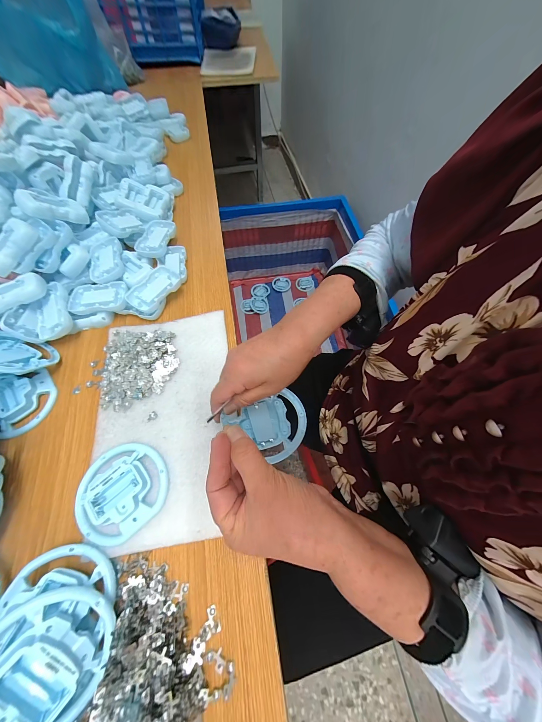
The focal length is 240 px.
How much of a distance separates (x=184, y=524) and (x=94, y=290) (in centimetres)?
38.7

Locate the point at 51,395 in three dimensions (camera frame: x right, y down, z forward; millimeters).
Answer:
(-317, 50, 339)

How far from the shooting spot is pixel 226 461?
7.82 inches

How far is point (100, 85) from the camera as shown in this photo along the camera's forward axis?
2.212ft

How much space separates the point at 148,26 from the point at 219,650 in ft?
4.874

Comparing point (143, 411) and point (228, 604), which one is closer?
point (228, 604)

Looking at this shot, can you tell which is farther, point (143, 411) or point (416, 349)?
point (143, 411)

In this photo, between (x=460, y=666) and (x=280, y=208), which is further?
(x=280, y=208)

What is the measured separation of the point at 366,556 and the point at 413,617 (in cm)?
5.5

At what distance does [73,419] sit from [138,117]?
86.4cm

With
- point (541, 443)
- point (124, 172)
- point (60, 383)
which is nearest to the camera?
point (541, 443)

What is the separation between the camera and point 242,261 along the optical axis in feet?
4.250

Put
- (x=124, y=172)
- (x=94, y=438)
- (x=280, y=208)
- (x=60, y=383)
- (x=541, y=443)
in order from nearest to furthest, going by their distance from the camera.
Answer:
(x=541, y=443)
(x=94, y=438)
(x=60, y=383)
(x=124, y=172)
(x=280, y=208)

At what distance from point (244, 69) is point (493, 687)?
1.419 metres

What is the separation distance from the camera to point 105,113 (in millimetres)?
600

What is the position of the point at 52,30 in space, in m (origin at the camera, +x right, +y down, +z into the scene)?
(-0.529, -0.800, 0.568)

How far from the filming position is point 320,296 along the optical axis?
276 millimetres

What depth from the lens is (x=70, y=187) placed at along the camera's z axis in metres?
0.429

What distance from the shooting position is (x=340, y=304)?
0.272 meters

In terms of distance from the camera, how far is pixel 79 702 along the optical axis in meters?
0.204

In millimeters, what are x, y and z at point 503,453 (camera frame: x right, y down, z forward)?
(153, 61, 154)

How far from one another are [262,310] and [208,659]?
1.240 m

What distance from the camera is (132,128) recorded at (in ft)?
1.852
